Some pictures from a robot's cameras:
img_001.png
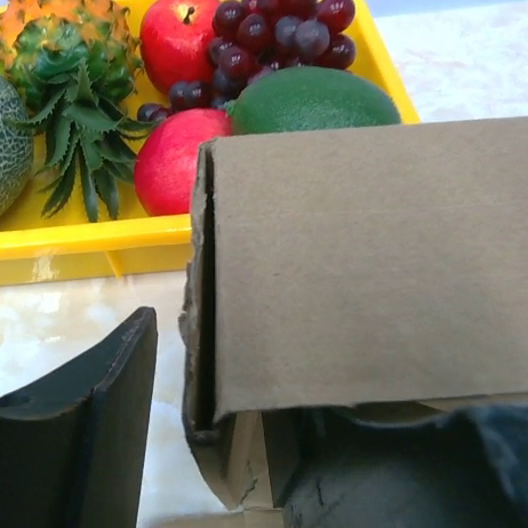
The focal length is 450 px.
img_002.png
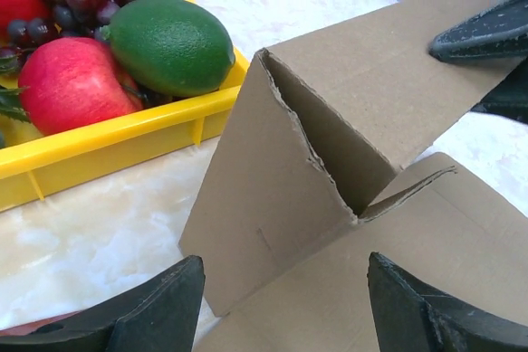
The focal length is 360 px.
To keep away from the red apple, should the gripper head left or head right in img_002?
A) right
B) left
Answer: A
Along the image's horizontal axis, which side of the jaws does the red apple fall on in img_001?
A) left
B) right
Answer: A
